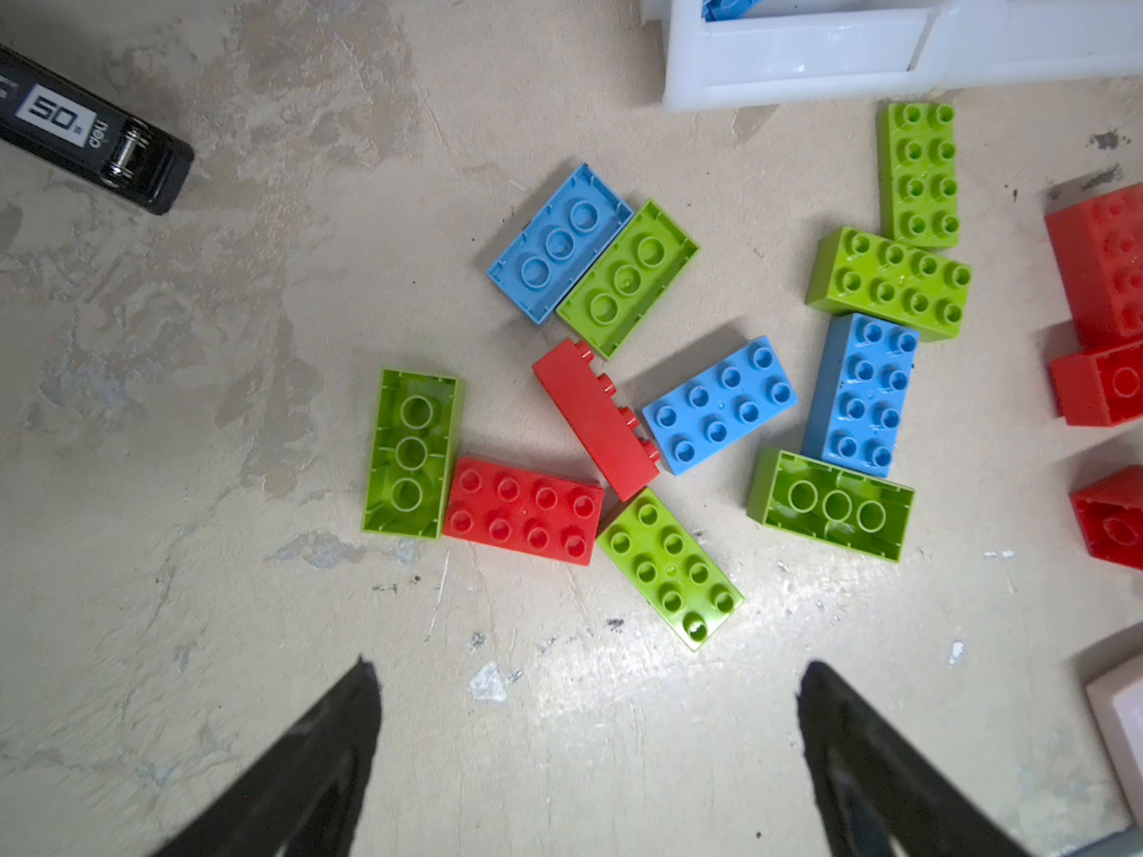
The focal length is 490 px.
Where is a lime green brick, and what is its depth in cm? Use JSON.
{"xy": [652, 549], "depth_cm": 21.3}
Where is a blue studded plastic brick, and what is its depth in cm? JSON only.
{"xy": [584, 216], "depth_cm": 22.4}
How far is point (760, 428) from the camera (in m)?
0.236
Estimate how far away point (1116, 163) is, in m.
0.249
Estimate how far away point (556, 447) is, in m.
0.229
